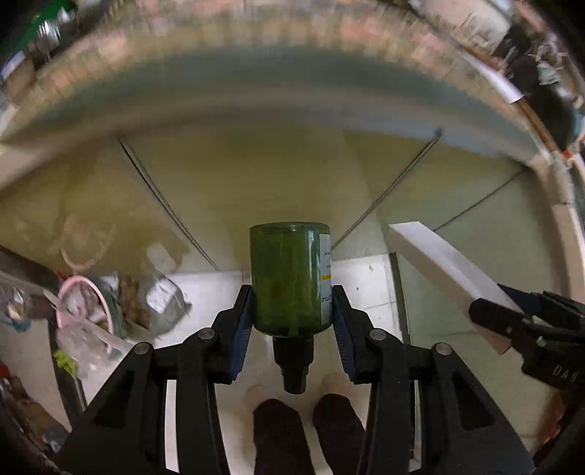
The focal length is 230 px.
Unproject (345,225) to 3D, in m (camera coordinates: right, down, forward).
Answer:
(0.112, -0.021, 0.472)

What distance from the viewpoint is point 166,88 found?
0.101 meters

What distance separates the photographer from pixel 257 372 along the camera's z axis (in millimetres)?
693

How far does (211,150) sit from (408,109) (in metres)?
0.182

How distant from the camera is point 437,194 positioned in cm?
36.3

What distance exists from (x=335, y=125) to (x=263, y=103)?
7.7 cm

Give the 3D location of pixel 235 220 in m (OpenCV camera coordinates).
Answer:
(-0.096, -0.025, 0.369)

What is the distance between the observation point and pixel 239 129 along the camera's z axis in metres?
0.179

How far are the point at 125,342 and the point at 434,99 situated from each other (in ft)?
2.993

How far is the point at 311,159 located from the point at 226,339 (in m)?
0.208

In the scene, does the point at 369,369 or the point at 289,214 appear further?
the point at 289,214

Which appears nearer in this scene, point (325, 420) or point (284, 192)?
point (284, 192)

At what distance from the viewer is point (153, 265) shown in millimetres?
585

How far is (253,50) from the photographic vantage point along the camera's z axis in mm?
97

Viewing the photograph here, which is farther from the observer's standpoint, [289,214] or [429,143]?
[289,214]

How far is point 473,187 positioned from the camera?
0.344 metres

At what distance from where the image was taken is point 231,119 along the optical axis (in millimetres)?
165

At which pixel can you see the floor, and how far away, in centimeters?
(369, 288), 85.6 centimeters
